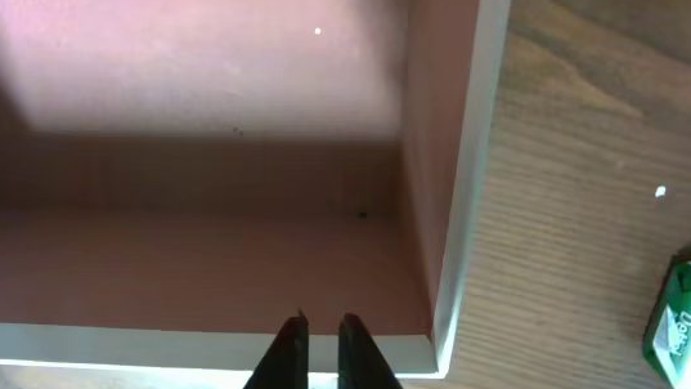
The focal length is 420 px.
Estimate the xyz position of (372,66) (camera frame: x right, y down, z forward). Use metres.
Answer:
(0.010, -0.050, 0.163)

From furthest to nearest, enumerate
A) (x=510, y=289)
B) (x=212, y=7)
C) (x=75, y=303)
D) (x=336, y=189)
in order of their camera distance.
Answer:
(x=510, y=289) → (x=336, y=189) → (x=212, y=7) → (x=75, y=303)

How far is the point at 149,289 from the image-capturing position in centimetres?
13.8

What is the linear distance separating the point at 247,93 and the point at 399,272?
0.09 m

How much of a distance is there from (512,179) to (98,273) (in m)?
0.17

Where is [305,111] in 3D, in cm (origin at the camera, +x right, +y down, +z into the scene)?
(-1.6, -3.4, 16.9)

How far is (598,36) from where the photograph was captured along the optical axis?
0.532 ft

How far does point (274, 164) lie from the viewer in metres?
0.18

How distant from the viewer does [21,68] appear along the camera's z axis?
0.524 ft

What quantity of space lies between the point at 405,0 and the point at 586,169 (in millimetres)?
103

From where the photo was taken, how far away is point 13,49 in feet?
0.52

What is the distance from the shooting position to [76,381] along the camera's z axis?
219 millimetres

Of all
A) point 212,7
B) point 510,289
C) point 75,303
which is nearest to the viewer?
point 75,303

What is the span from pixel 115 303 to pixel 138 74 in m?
0.09

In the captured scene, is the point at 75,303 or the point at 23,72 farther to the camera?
the point at 23,72

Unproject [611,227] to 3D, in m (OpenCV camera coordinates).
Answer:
(0.118, 0.015, 0.191)

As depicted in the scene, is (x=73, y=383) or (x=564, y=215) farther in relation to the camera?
(x=73, y=383)

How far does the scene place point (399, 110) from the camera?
0.556 feet

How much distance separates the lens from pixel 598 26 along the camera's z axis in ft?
0.53

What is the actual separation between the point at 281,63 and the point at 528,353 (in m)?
0.18

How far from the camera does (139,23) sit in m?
0.15

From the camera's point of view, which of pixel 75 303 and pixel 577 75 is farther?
pixel 577 75

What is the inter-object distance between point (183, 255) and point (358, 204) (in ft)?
0.25
